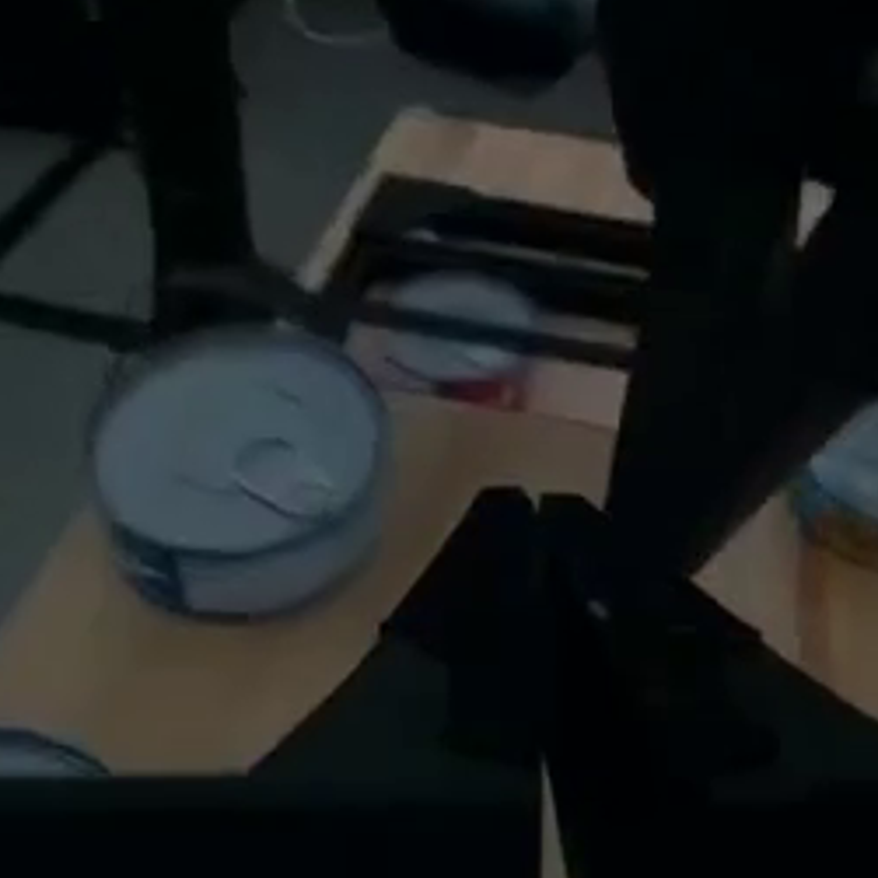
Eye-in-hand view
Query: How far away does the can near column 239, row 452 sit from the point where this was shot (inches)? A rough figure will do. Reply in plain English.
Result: The depth of the can near column 239, row 452 is 12 inches.
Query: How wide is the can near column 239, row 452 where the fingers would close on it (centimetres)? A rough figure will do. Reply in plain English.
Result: The can near column 239, row 452 is approximately 8 centimetres in width.
